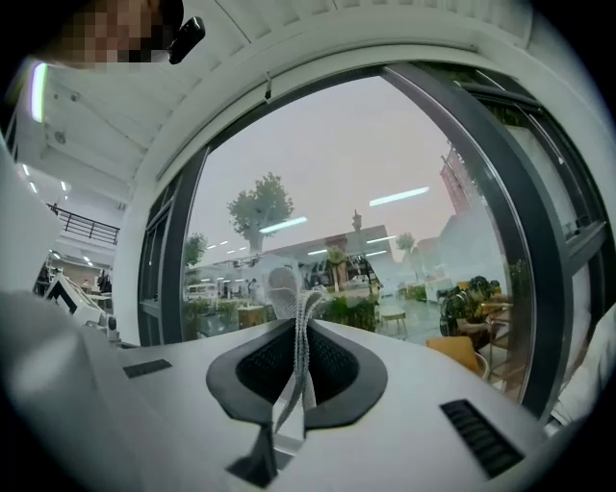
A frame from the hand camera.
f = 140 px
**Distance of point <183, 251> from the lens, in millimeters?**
803 mm.

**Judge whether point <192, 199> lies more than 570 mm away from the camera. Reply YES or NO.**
YES.

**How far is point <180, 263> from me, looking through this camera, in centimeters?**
Depth: 77.2 cm.

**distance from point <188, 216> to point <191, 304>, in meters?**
Around 0.612 m, point to point.

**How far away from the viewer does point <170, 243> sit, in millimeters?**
Estimated at 730 mm.

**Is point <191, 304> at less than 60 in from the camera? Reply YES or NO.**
YES.

